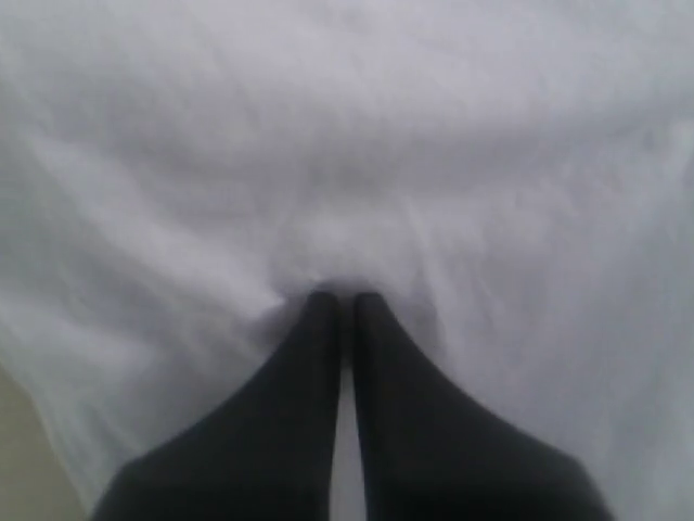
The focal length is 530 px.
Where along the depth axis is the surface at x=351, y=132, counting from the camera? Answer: 0.110 metres.
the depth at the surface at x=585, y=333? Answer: 0.133 metres.
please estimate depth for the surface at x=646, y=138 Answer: 0.127 metres.
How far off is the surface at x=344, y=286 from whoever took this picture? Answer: 0.126 metres.
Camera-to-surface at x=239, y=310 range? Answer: 0.119 metres.
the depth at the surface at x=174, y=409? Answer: 0.122 metres.
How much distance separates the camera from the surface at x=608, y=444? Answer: 0.144 metres.
